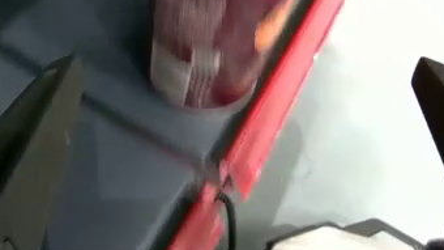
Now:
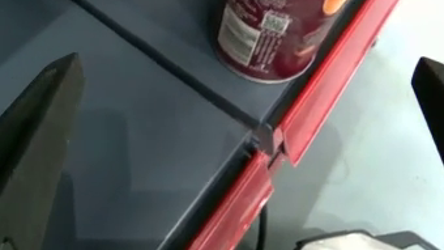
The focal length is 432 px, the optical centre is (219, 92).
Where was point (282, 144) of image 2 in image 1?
[229, 177]
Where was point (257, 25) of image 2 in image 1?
[188, 60]
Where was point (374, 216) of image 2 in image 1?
[340, 206]
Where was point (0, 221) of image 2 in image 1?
on the gripper
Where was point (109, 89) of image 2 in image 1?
hidden
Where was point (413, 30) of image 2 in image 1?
[363, 19]
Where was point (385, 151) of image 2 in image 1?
[346, 141]
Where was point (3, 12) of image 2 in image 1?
out of view
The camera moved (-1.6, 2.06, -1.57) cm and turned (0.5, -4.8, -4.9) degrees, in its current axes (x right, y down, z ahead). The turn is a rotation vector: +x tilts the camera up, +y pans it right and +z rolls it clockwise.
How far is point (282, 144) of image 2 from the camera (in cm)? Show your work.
Same point in image 1: (229, 177)
Lens distortion: small
Without the rotation = (229, 177) rotated by (-0.5, 4.8, 4.9) degrees = (258, 183)
Parallax in y = 183 - 144 = 39 px
Pixels from centre = 183 - 92 = 91 px
Depth = (focal length × move down - pixels from centre × move ahead) / parallax = (432 × 2.06 - 91 × (-1.57)) / 39 = (889.92 - (-142.87)) / 39 = 1032.79 / 39 = 26.5 cm
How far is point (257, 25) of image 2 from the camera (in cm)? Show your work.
Same point in image 1: (188, 60)
Lens distortion: small
Without the rotation = (188, 60) rotated by (-0.5, 4.8, 4.9) degrees = (227, 63)
Parallax in y = 63 - 25 = 38 px
Pixels from centre = 63 - 92 = -29 px
Depth = (focal length × move down - pixels from centre × move ahead) / parallax = (432 × 2.06 - (-29) × (-1.57)) / 38 = (889.92 - 45.53) / 38 = 844.39 / 38 = 22.2 cm
